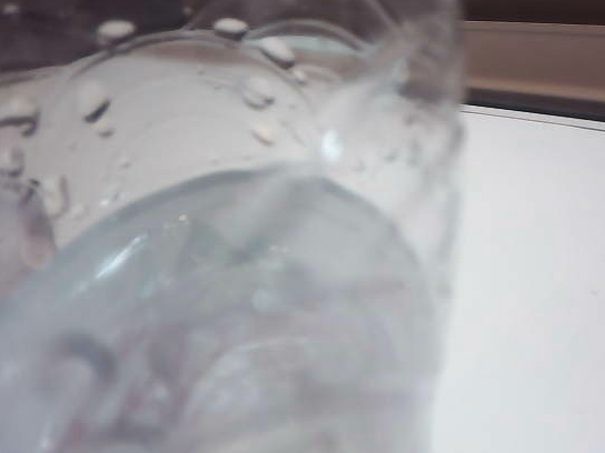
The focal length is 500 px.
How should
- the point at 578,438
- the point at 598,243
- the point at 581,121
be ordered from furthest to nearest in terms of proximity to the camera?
the point at 581,121, the point at 598,243, the point at 578,438

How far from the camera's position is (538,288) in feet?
0.797

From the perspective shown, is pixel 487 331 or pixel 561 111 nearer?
pixel 487 331

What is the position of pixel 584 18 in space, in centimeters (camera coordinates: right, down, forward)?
(27.5, -20.4, 48.6)

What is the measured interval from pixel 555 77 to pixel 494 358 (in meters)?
0.387

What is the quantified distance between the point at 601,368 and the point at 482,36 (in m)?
0.418

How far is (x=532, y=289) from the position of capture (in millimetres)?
243

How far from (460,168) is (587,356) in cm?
18.7

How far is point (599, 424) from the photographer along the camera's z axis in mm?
177

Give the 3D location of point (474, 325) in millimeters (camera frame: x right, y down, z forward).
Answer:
(78, 45, 227)

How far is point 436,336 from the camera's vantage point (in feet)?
0.742

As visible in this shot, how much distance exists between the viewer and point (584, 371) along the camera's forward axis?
0.197 m

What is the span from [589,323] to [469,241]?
0.262 feet

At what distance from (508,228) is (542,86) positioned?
0.916 ft

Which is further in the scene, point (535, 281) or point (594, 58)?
point (594, 58)

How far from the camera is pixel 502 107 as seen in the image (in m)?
0.464

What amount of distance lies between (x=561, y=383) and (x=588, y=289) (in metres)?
0.065

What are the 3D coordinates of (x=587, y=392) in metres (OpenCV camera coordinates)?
(0.109, 0.064, 0.189)

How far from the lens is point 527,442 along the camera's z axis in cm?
17.5

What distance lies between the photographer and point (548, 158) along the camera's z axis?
0.362 meters

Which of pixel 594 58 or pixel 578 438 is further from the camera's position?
pixel 594 58

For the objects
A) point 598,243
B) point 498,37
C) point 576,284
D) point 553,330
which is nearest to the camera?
point 553,330

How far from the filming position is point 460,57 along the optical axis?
0.541 m
